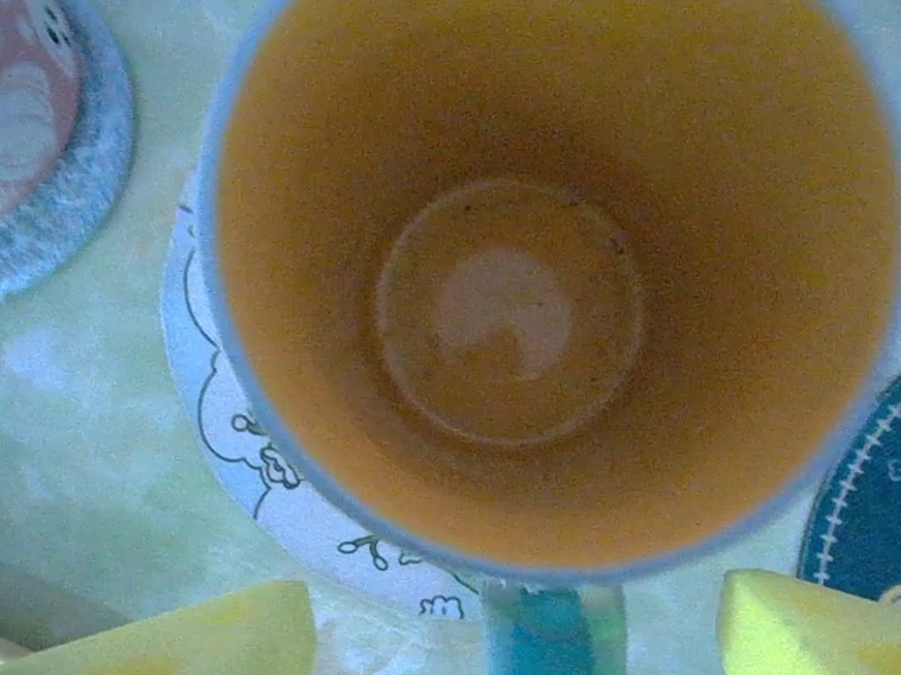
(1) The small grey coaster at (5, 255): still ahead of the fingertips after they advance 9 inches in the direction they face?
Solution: No
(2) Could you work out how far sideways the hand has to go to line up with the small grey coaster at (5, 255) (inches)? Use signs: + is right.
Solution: -5.5
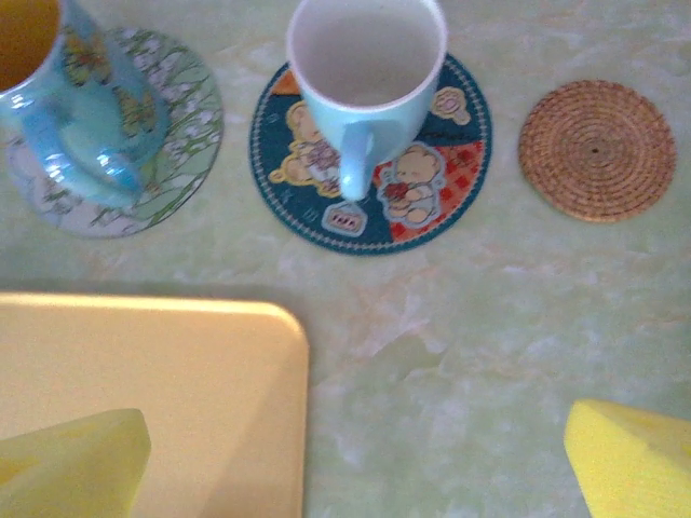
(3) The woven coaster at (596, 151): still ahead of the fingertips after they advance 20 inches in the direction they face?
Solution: No
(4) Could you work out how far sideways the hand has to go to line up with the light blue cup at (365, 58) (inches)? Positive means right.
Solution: 0.4
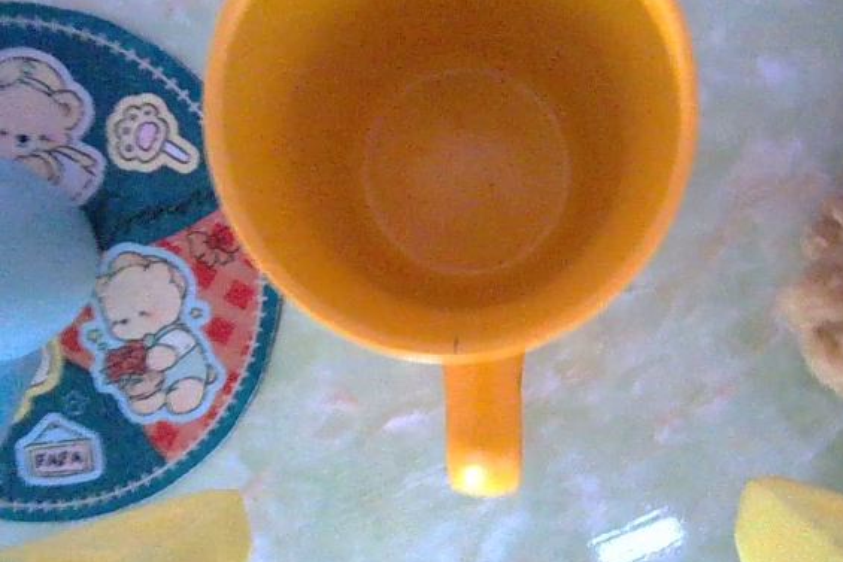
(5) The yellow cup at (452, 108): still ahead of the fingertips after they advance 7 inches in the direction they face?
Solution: No
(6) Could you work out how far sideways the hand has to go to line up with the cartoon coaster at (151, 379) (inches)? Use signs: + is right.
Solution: -4.7
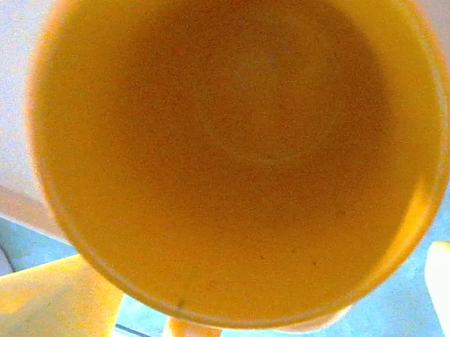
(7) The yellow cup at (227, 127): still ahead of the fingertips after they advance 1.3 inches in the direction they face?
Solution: Yes
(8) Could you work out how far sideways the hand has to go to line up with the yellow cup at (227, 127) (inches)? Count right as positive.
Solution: -0.8
